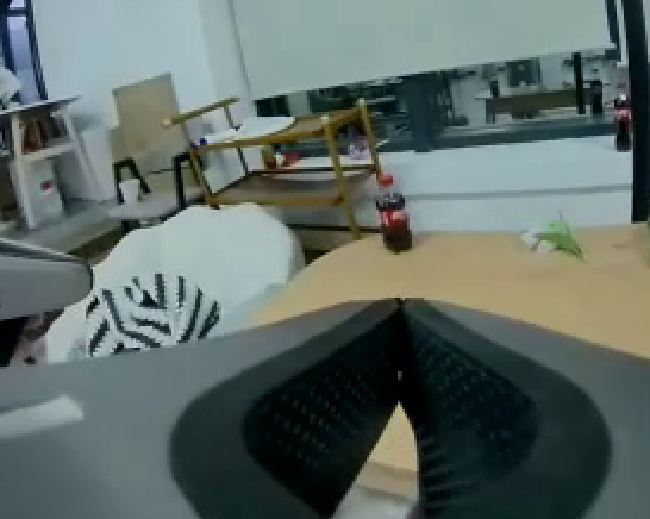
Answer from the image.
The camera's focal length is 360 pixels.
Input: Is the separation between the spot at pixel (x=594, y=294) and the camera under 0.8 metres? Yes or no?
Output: yes
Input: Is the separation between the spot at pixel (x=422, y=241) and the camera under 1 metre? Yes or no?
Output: yes
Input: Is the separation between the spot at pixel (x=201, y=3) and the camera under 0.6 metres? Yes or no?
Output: no
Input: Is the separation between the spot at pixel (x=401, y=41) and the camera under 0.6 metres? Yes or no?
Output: no
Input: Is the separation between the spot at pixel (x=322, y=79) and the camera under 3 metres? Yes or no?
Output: yes
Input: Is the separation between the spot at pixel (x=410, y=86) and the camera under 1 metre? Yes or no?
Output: no
